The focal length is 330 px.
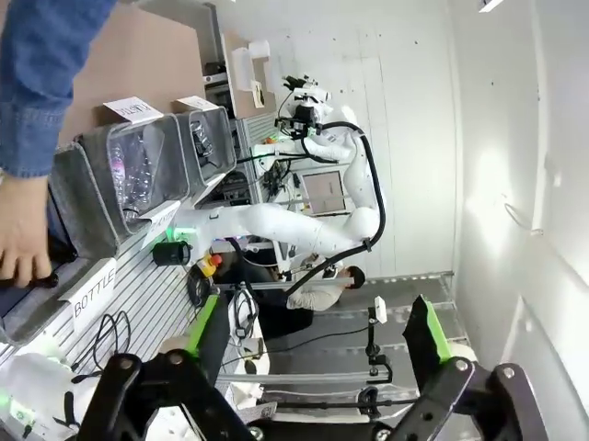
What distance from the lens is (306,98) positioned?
1066 mm

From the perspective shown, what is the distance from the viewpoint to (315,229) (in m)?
1.072

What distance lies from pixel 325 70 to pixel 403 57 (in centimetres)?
86.8

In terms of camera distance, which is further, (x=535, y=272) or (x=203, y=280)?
(x=535, y=272)

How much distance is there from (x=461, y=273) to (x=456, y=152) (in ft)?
4.819

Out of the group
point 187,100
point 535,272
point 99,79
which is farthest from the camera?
point 535,272

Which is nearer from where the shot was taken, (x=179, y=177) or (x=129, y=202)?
(x=129, y=202)

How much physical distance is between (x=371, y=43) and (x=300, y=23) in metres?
0.786

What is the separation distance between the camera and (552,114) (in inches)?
60.54

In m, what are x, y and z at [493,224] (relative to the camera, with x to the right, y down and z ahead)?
(1.840, -0.007, 2.716)

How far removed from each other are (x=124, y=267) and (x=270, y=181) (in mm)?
1655

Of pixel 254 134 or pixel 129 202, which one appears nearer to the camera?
pixel 129 202

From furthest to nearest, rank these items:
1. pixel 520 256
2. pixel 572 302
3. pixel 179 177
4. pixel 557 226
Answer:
pixel 520 256 > pixel 557 226 > pixel 572 302 > pixel 179 177

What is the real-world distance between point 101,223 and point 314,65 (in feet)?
10.858

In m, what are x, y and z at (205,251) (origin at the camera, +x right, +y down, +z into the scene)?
(-0.334, 0.097, 1.222)

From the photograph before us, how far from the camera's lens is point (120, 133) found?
2.185 feet

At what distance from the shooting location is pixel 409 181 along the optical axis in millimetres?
3727

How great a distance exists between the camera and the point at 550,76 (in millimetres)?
1462

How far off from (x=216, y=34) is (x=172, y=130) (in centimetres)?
296.6

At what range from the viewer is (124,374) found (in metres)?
0.089

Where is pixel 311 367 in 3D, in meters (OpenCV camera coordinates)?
(0.171, 1.457, 3.199)

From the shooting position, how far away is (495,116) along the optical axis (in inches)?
95.05

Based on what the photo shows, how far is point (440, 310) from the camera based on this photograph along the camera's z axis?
3.714 metres
